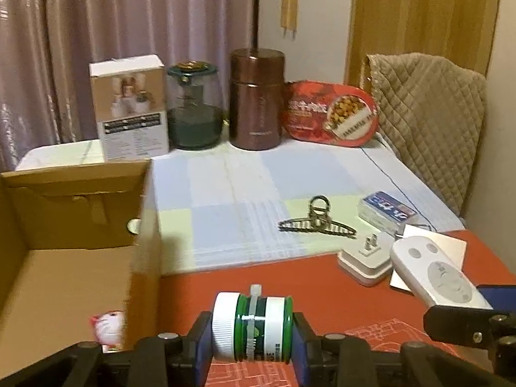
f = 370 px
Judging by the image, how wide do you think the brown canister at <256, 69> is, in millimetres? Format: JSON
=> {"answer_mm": 105}
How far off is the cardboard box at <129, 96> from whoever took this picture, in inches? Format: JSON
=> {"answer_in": 24.1}
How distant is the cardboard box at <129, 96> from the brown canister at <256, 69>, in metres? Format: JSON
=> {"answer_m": 0.239}
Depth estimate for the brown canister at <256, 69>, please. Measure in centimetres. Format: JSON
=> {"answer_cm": 65.0}
